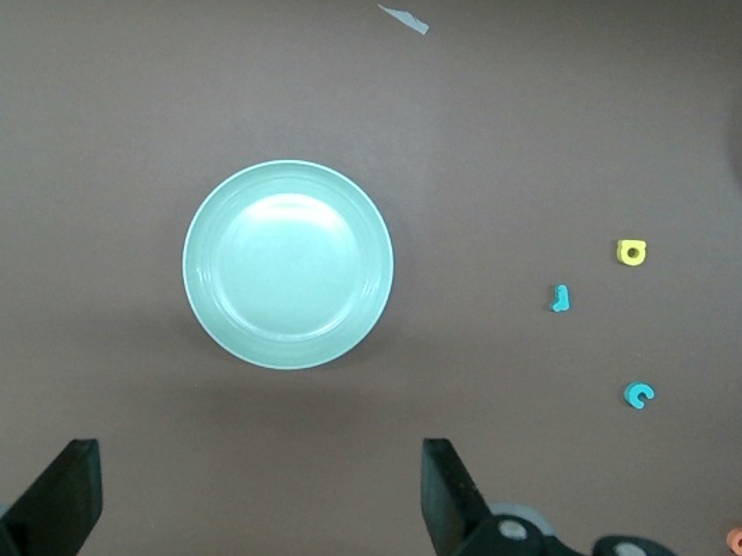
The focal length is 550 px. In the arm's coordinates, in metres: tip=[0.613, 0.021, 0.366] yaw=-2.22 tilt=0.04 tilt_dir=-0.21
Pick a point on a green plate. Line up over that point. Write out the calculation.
Green plate: at (287, 252)
Going straight down, the gripper lands at: (292, 288)
Error right in the picture ~ -0.005 m
Error up in the picture ~ 0.034 m
Picture right, in the arm's axes = (cos(yaw), sin(yaw)) = (cos(-2.22), sin(-2.22)) = (-0.605, -0.797)
Picture up, in the arm's axes = (-sin(yaw), cos(yaw)) = (0.797, -0.605)
Move = error right * picture right + error up * picture up = -0.005 * (-0.605, -0.797) + 0.034 * (0.797, -0.605) = (0.030, -0.017) m
New position = tip + move = (0.613, 0.021) + (0.030, -0.017) = (0.643, 0.004) m
Length of the move = sqrt(0.030**2 + (-0.017)**2) = 0.034 m
Lined up already (within 0.02 m)? 0.034 >= 0.02, so no
